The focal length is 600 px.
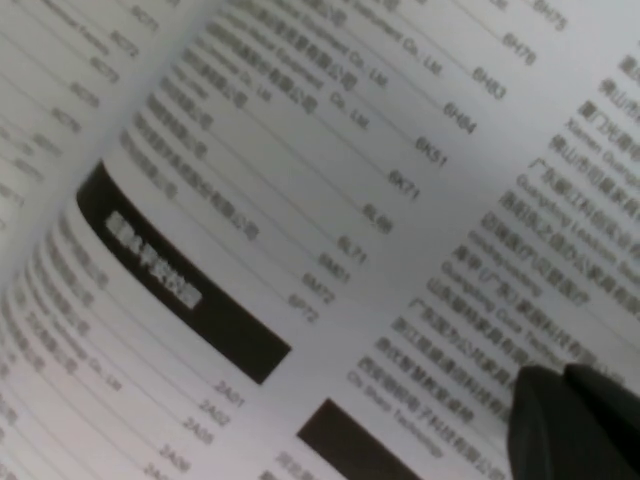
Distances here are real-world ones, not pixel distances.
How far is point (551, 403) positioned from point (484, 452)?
0.029m

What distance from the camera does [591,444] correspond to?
0.088 m

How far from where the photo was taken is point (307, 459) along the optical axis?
130mm

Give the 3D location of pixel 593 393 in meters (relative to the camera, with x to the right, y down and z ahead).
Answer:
(0.046, 0.024, 0.103)

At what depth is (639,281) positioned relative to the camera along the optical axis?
12.3 centimetres

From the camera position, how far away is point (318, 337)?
0.129 meters

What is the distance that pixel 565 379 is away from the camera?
0.362ft

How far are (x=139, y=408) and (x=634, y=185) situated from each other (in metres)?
0.116

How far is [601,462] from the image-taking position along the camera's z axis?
0.274 feet

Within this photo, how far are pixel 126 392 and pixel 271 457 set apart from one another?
3.6 cm

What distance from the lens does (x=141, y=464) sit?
0.137 m

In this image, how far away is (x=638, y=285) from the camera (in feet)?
0.404

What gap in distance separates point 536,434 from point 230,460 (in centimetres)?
6.6

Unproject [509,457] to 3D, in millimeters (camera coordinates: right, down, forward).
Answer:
(38, 41, 123)

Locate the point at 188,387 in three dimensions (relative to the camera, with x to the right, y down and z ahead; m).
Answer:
(-0.029, 0.030, 0.135)

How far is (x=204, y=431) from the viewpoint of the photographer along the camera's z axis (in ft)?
0.441
